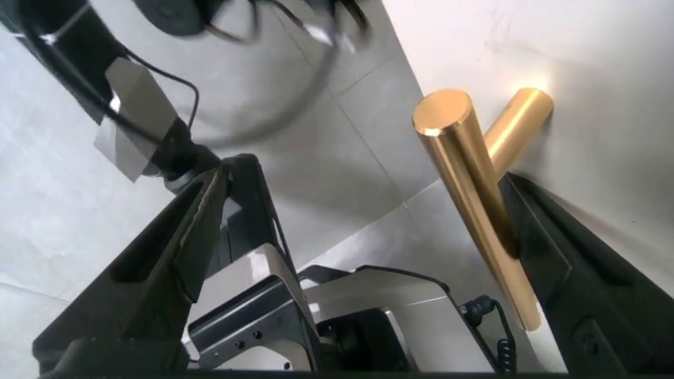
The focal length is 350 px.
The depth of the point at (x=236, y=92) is 61.7 cm.
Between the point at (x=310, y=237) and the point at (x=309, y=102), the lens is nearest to the point at (x=309, y=102).
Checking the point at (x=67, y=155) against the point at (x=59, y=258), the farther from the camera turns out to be the point at (x=59, y=258).
